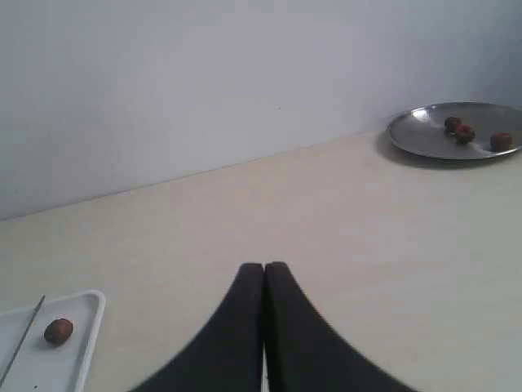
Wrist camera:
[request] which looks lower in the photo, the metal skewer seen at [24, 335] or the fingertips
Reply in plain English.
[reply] In the photo, the metal skewer seen at [24, 335] appears lower than the fingertips.
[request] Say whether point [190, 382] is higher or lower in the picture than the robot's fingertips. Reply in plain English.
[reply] Point [190, 382] is lower in the picture.
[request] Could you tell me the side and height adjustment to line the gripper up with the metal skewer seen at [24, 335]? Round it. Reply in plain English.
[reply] You'd go 23 centimeters left and 21 centimeters down.
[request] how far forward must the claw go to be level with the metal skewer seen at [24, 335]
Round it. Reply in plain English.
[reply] Estimated 22 centimeters.
